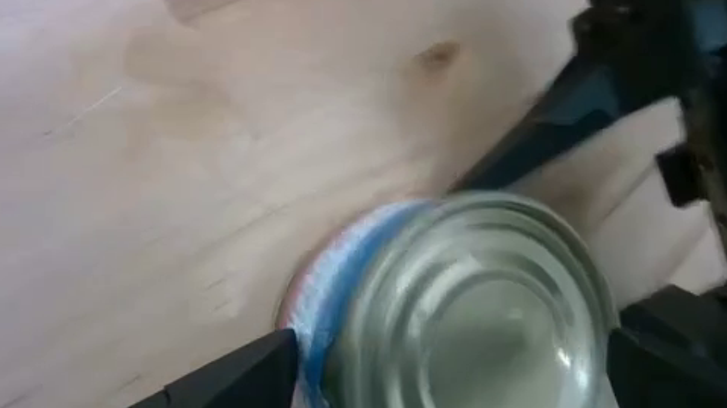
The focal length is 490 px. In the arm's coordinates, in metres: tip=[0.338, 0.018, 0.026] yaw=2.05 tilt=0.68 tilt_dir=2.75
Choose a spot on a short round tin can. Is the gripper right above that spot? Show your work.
Short round tin can: at (446, 308)
Where the gripper would land: (444, 344)
Error right in the image ≈ 0.001 m
Error up in the image ≈ 0.008 m
Image right, in the arm's axes = (cos(yaw), sin(yaw)) = (cos(2.05), sin(2.05)) = (-0.461, 0.887)
Image up, in the arm's axes = (-sin(yaw), cos(yaw)) = (-0.887, -0.461)
Move = error right · image right + error up · image up = 0.001 · (-0.461, 0.887) + 0.008 · (-0.887, -0.461) = (-0.008, -0.003) m
New position = tip + move = (0.338, 0.018) + (-0.008, -0.003) = (0.330, 0.015) m
Length of the move = √((-0.008)² + (-0.003)²) = 0.009 m
Lined up (within 0.02 m)? 0.009 < 0.02, so yes
